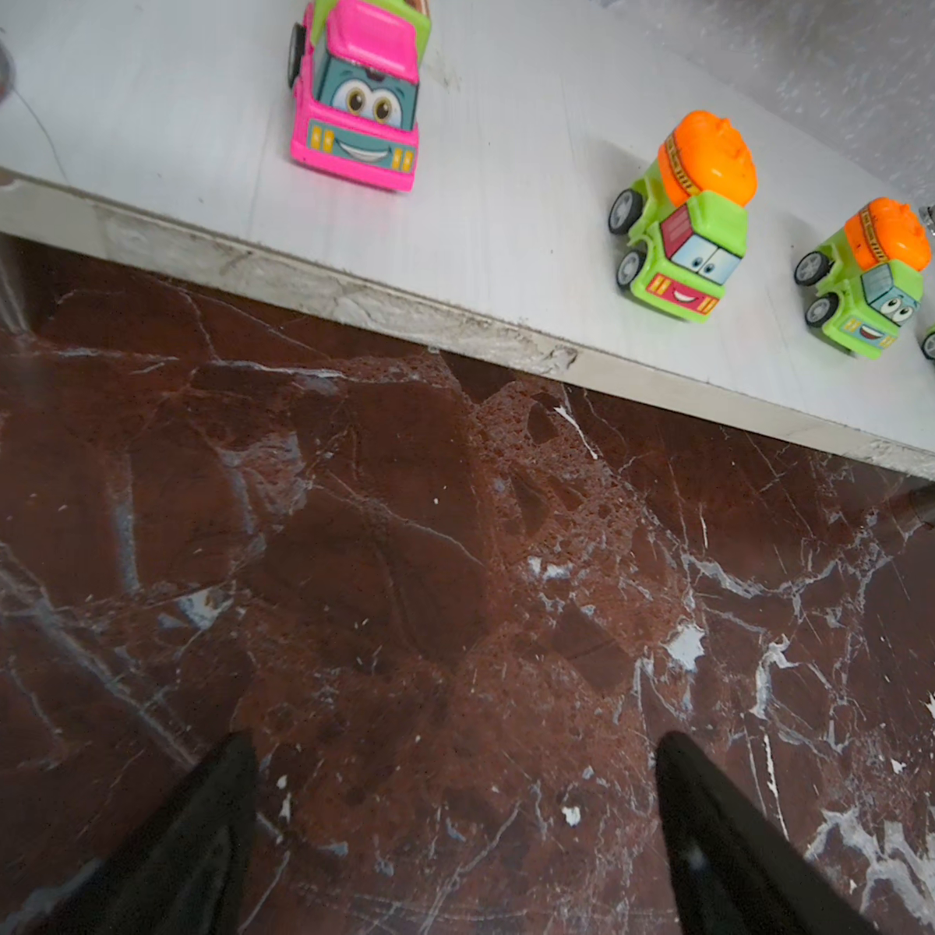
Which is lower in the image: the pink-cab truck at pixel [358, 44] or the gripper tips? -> The gripper tips.
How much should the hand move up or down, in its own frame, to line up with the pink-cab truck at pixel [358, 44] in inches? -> Up by 4.4 inches.
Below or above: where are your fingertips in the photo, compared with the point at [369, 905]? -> Above.
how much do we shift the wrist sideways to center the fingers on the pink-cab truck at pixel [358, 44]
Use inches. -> Left by 0.8 inches.
